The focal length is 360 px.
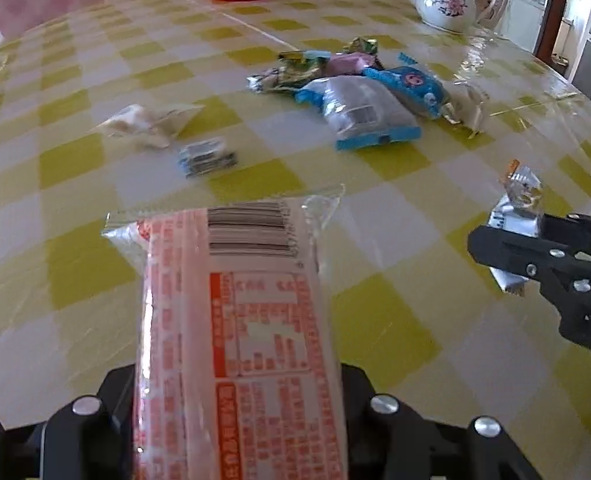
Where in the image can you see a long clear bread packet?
(239, 367)

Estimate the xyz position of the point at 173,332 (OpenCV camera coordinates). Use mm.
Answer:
(-27, 21, 75)

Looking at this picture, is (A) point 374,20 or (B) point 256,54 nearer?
(B) point 256,54

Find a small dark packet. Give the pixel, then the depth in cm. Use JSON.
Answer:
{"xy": [208, 156], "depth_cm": 23.2}

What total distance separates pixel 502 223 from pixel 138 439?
163 millimetres

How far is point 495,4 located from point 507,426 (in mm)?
1453

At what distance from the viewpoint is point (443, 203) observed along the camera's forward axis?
9.59 inches

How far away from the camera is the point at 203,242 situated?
0.091 meters

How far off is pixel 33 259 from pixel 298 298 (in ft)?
0.597

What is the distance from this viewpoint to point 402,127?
0.272 meters

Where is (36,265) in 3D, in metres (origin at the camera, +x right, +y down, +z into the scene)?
(-0.153, 0.015, 0.173)

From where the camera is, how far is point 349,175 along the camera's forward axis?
25.1 cm

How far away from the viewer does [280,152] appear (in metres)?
0.261

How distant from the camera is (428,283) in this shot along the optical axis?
197mm

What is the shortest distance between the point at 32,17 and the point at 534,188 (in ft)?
4.248

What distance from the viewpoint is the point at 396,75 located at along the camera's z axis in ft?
1.004

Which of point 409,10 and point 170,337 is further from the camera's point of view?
point 409,10

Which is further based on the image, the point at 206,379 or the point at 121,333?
the point at 121,333

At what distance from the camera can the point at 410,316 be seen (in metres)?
0.181

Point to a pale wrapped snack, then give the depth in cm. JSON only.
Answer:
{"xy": [149, 125], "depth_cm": 24.4}
